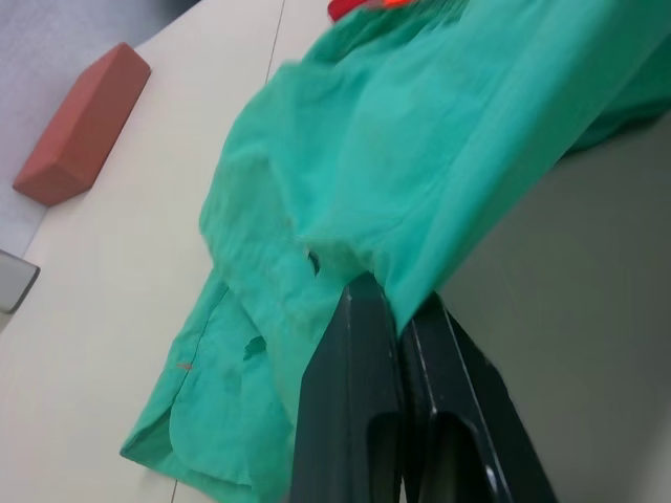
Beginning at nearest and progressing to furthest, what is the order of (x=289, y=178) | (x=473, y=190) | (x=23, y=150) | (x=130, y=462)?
(x=473, y=190) < (x=289, y=178) < (x=130, y=462) < (x=23, y=150)

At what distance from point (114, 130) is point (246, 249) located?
0.489 metres

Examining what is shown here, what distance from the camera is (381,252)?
82 mm

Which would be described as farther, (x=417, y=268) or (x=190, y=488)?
(x=190, y=488)

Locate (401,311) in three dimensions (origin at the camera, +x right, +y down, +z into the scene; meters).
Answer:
(0.011, 0.010, 0.070)

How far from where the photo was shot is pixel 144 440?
0.719 ft

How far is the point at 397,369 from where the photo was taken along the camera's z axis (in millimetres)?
62

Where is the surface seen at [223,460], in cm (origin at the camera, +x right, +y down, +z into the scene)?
(-5.0, 9.6, 18.6)

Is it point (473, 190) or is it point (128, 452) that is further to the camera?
point (128, 452)

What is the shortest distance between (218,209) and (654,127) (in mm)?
199

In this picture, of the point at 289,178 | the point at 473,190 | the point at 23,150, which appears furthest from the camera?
the point at 23,150

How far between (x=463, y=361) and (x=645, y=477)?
100mm

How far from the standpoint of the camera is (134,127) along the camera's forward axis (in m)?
0.599

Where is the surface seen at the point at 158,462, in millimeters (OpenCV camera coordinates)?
(-94, 113, 218)

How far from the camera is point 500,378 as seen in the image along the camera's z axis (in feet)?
0.204

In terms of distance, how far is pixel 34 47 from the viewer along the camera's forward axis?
63.4 centimetres

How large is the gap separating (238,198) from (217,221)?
24 mm

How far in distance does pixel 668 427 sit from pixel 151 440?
225 millimetres

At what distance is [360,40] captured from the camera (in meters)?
0.262

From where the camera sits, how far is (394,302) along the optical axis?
71 millimetres

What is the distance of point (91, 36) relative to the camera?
0.725 meters

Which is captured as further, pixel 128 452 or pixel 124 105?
pixel 124 105
